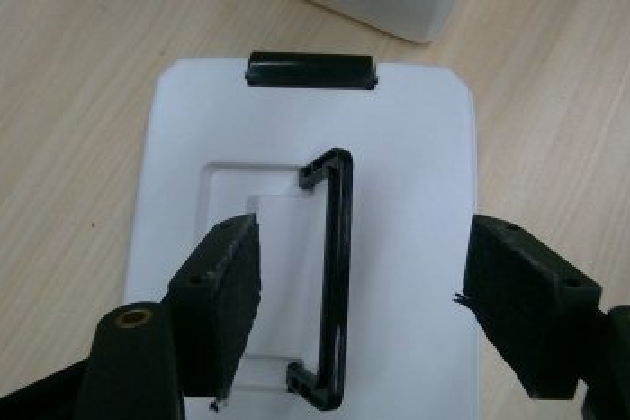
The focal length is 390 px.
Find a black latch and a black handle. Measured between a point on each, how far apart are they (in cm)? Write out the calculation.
Black latch: pixel (308, 69), depth ≈ 20.6 cm
Black handle: pixel (339, 271), depth ≈ 14.7 cm
Offset in the image plane ≈ 9.9 cm
Depth offset = 20.6 − 14.7 = 5.9 cm
Total distance = √(offset in the image plane² + depth offset²) = √(9.9² + 5.9²) = 11.5 cm
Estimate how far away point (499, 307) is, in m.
0.09
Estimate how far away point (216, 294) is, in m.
0.07
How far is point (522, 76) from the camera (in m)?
0.24
